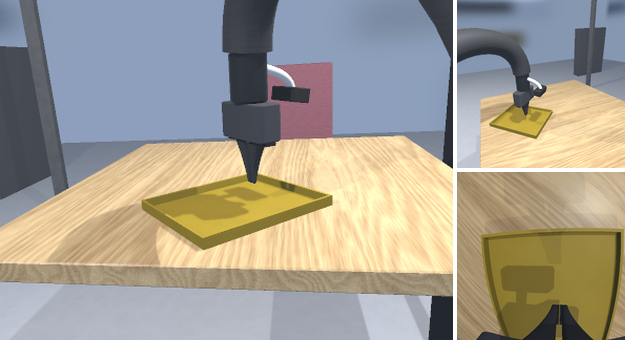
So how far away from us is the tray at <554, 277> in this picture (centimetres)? Depth: 16.0cm.
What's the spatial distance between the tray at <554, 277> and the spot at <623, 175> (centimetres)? Roughly 19.6cm.
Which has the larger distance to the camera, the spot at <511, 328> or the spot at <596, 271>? The spot at <511, 328>, I'd say.
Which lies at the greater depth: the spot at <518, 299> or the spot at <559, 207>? The spot at <518, 299> is further away.
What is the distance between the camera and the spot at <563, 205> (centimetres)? Looks like 14.5cm.
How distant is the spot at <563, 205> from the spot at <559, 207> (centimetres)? roughly 0.5cm
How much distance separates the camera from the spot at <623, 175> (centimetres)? I'd say 11.8cm.
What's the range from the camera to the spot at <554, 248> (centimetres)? I'd estimate 15.3cm.
